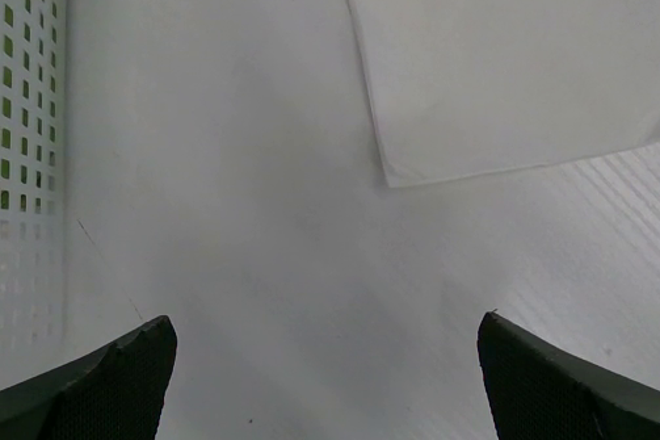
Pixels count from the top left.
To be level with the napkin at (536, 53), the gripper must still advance 11 centimetres.
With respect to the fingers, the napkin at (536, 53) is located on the right.
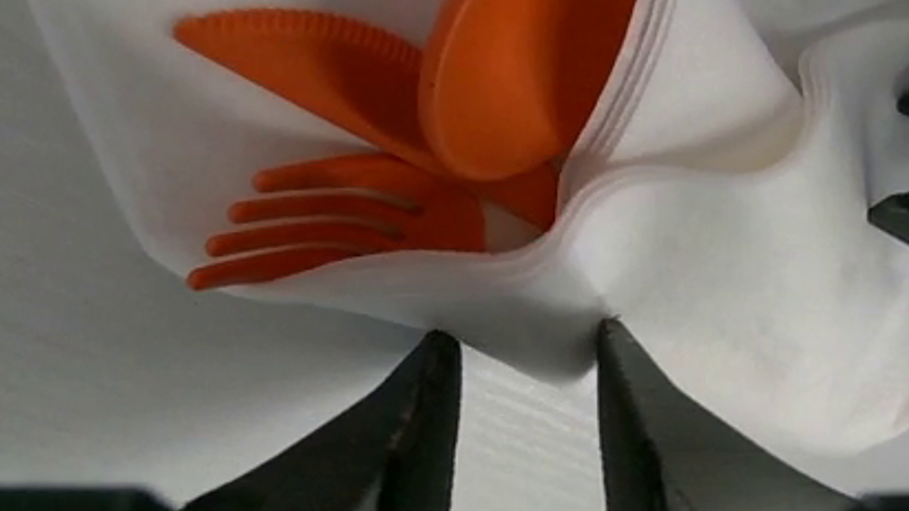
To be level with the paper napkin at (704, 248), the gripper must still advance 2 centimetres.
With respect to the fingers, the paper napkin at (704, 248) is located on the right.
